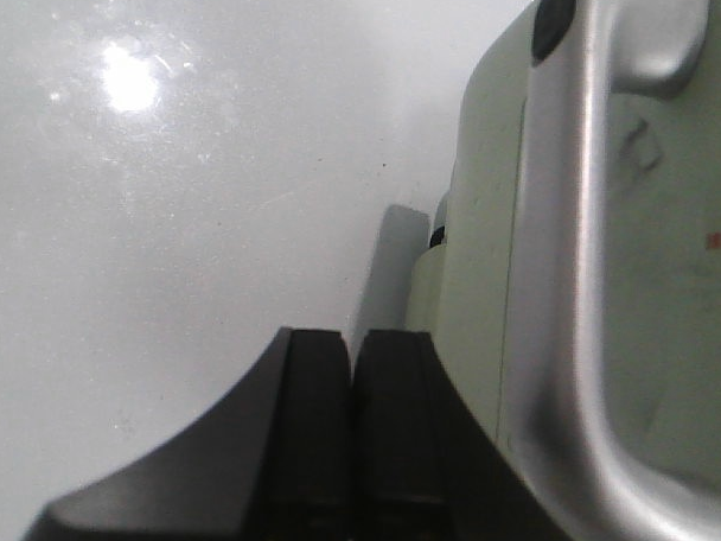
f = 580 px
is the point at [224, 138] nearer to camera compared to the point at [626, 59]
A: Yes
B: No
B: No
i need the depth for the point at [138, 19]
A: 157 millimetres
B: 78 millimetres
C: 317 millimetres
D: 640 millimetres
C: 317 millimetres
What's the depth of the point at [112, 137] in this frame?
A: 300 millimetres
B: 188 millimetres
A: 300 millimetres
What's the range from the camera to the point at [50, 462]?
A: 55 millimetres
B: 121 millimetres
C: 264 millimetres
C: 264 millimetres
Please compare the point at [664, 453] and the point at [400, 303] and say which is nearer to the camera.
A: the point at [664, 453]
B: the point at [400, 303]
A: the point at [664, 453]
